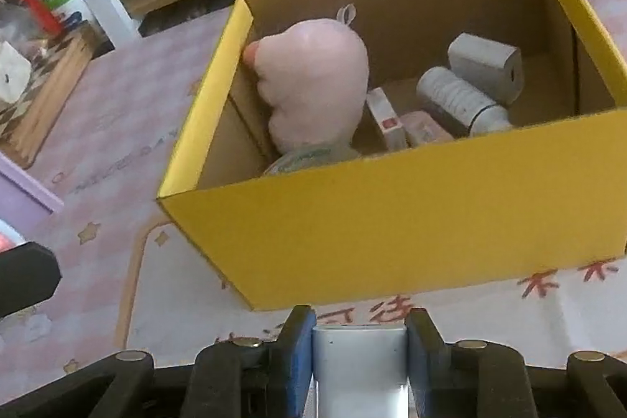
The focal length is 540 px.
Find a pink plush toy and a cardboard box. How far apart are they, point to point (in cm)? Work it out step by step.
Pink plush toy: pixel (312, 70), depth ~ 36.3 cm
Cardboard box: pixel (539, 196), depth ~ 25.2 cm
Gap across the image ~ 14.8 cm
Depth gap = 36.3 - 25.2 = 11.1 cm
Straight-line distance = sqrt(gap across the image**2 + depth gap**2) = sqrt(14.8**2 + 11.1**2) = 18.5 cm
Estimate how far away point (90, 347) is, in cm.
37.2
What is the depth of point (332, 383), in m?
0.12
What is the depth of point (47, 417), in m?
0.07
